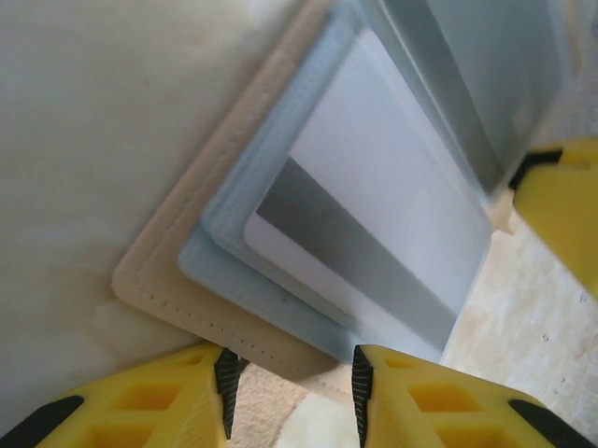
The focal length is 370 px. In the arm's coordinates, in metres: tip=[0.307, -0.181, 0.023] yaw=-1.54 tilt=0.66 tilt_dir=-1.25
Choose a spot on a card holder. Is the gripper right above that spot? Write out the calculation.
Card holder: at (154, 275)
Going straight down, the gripper lands at: (279, 347)
Gap right in the image ≈ -0.030 m
Gap up in the image ≈ 0.027 m
Image right, in the arm's axes = (cos(yaw), sin(yaw)) = (cos(-1.54), sin(-1.54)) = (0.031, -1.000)
Image up, in the arm's axes = (-sin(yaw), cos(yaw)) = (1.000, 0.031)
Move = gap right * image right + gap up * image up = -0.030 * (0.031, -1.000) + 0.027 * (1.000, 0.031) = (0.026, 0.031) m
Goal = tip + move = (0.307, -0.181) + (0.026, 0.031) = (0.333, -0.150) m
Length of the move = sqrt(0.026^2 + 0.031^2) = 0.040 m
Lined up (within 0.02 m)? 0.040 >= 0.02, so no
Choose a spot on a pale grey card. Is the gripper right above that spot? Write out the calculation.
Pale grey card: at (374, 233)
Going straight down, the gripper lands at: (279, 347)
Gap right in the image ≈ 0.029 m
Gap up in the image ≈ 0.028 m
Image right, in the arm's axes = (cos(yaw), sin(yaw)) = (cos(-1.54), sin(-1.54)) = (0.031, -1.000)
Image up, in the arm's axes = (-sin(yaw), cos(yaw)) = (1.000, 0.031)
Move = gap right * image right + gap up * image up = 0.029 * (0.031, -1.000) + 0.028 * (1.000, 0.031) = (0.029, -0.028) m
Goal = tip + move = (0.307, -0.181) + (0.029, -0.028) = (0.336, -0.209) m
Length of the move = sqrt(0.029^2 + (-0.028)^2) = 0.040 m
Lined up (within 0.02 m)? 0.040 >= 0.02, so no
